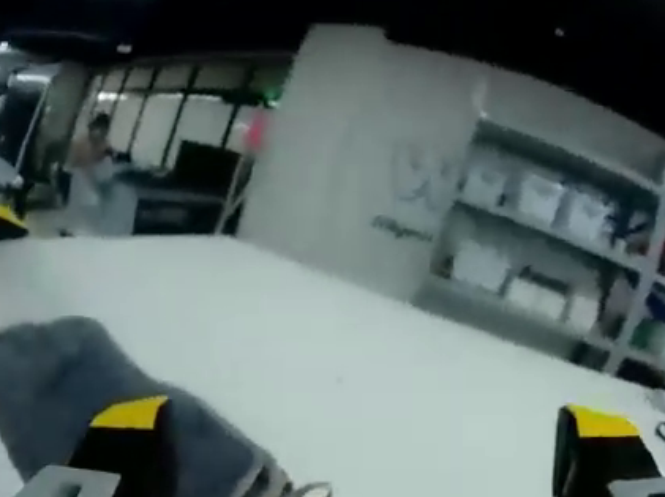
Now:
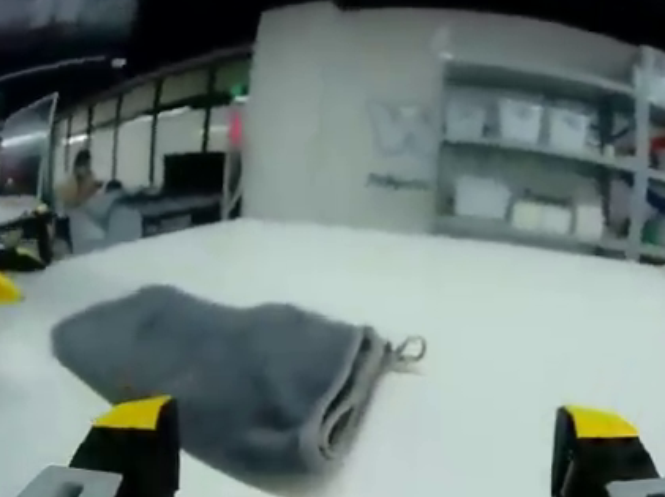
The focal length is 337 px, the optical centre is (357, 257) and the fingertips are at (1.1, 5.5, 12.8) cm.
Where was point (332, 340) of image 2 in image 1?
[227, 464]
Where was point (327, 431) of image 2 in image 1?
out of view
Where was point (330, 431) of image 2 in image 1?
out of view
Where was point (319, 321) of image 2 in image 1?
[220, 431]
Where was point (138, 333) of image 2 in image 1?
[49, 382]
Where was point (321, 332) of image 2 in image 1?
[218, 450]
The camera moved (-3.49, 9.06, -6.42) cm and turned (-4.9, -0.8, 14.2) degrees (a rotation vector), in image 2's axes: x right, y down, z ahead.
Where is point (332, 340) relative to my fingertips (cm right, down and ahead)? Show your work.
Same point in image 1: (227, 464)
Lens distortion: too large to triangulate
Depth ≈ 29.5 cm
Right of the camera ≈ -2.3 cm
Down from the camera ≈ 7.4 cm
From the fingertips = (right, down, depth) - fingertips = (-2.3, 7.4, 29.5) - (1.1, 5.5, 12.8) = (-3.4, 1.9, 16.7) cm
Between the fingers? no
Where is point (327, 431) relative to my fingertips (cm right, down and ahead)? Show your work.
Same point in image 1: out of view, so can't triangulate
Depth ≈ 18.1 cm
Right of the camera ≈ -1.8 cm
Down from the camera ≈ 10.4 cm
From the fingertips = (right, down, depth) - fingertips = (-1.8, 10.4, 18.1) - (1.1, 5.5, 12.8) = (-2.9, 4.9, 5.3) cm
Between the fingers? no
